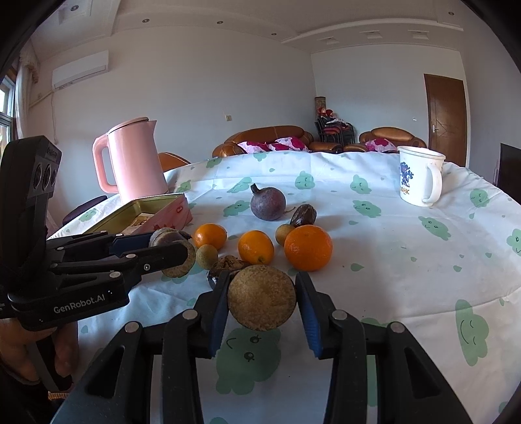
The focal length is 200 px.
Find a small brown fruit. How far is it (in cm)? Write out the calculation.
Position in the image: (281, 231)
Endpoints: (277, 242), (288, 224)
Span in the image = sqrt((288 - 277)^2 + (242 - 224)^2) = 21 px
Real span: about 2.4 cm
Depth = focal length * real span / span in the image = 200 * 2.4 / 21 = 22.9 cm
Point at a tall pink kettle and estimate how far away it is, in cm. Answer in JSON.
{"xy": [136, 167], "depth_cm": 40.4}
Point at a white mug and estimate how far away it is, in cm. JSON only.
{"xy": [420, 164], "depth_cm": 24.2}
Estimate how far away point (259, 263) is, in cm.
19.2
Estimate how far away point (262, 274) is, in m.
0.102
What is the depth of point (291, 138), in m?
3.049
